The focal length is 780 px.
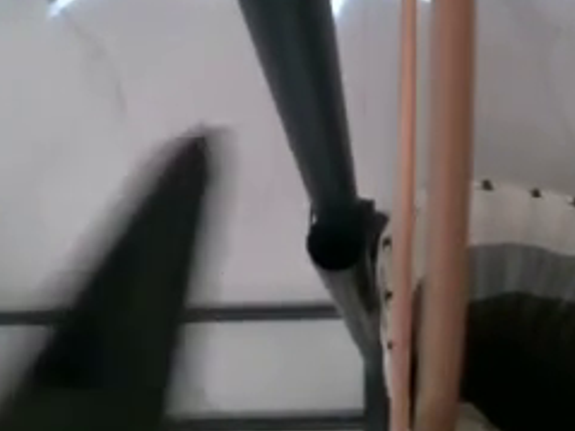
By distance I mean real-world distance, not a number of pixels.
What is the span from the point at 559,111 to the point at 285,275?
46.0 centimetres

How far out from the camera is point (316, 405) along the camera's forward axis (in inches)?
41.13

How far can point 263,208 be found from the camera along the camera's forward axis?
3.681 ft

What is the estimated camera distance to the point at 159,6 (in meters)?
1.215

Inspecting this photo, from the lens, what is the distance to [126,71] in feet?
3.934

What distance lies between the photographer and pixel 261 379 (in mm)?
1062

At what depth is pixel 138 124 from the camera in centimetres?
117.7

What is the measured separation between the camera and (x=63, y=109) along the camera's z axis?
119.6 cm

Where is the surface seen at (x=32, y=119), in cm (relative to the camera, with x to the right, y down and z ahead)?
(-37.8, -14.7, 119.9)

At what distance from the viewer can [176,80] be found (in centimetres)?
118.5

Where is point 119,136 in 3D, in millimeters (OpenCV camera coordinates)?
(-245, -120, 1176)

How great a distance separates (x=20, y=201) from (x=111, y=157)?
144 mm

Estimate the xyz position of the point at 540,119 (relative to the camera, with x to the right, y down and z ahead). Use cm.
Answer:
(36.9, -14.1, 110.2)

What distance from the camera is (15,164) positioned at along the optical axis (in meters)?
1.184
